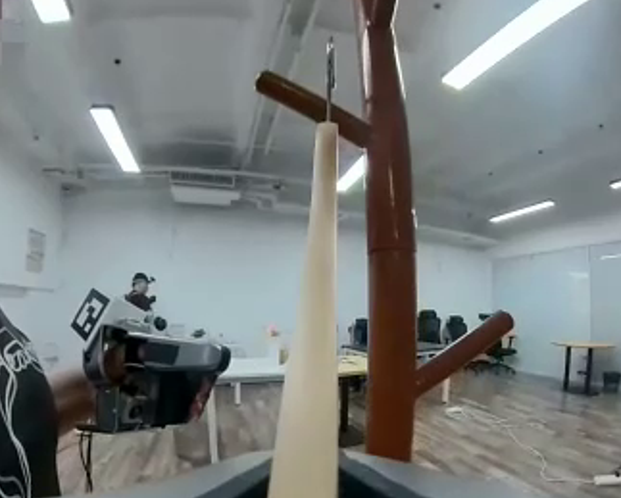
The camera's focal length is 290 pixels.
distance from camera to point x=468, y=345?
From where the picture was taken, point x=468, y=345 is about 0.17 m away.
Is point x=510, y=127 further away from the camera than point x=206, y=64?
yes
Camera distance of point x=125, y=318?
Along the camera's viewing axis, point x=125, y=318 is 0.28 m out.
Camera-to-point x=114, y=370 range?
Relative to the camera, point x=114, y=370 sits at a depth of 0.25 m.
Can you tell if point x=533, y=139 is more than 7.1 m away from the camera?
no
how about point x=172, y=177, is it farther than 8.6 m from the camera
no
